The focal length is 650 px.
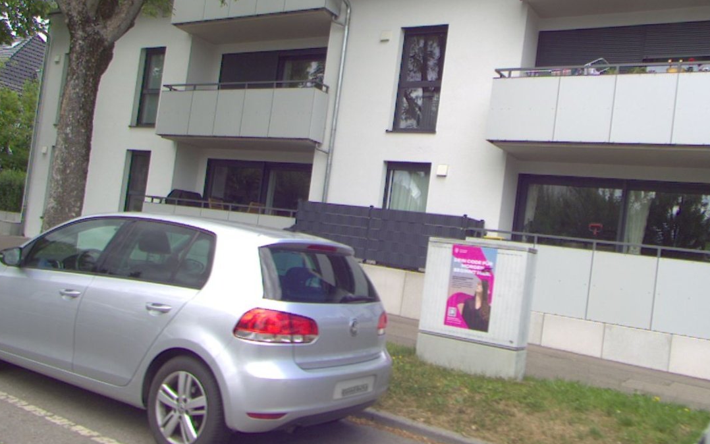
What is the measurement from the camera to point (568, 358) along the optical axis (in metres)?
9.66

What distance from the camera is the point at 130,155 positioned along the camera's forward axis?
1881 centimetres

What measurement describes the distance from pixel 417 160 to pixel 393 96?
5.10 ft

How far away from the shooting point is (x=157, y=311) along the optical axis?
13.8 feet

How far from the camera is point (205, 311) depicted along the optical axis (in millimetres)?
4057

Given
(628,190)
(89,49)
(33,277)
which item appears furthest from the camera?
(628,190)

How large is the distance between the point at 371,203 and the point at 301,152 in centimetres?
299

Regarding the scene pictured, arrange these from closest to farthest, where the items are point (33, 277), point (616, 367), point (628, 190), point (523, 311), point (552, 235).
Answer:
point (33, 277) → point (523, 311) → point (616, 367) → point (628, 190) → point (552, 235)

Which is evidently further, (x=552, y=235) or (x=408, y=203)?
(x=408, y=203)

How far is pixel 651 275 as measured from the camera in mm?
9899

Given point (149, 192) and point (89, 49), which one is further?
point (149, 192)

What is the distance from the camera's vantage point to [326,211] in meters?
13.5

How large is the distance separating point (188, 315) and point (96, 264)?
3.42ft

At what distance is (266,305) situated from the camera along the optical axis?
156 inches

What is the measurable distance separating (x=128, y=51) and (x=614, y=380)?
16.1 metres

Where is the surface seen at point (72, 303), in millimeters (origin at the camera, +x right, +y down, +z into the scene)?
(-1997, 556, 4681)

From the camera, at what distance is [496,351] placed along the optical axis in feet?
21.3

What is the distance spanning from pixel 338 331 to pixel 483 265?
2865 mm

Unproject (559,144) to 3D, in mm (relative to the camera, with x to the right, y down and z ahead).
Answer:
(3519, -1277, 11054)

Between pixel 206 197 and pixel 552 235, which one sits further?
pixel 206 197

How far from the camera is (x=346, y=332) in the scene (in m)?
4.29

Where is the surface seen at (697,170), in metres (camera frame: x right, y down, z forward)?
(6.02, -0.86, 11.18)

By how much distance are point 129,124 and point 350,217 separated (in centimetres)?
827
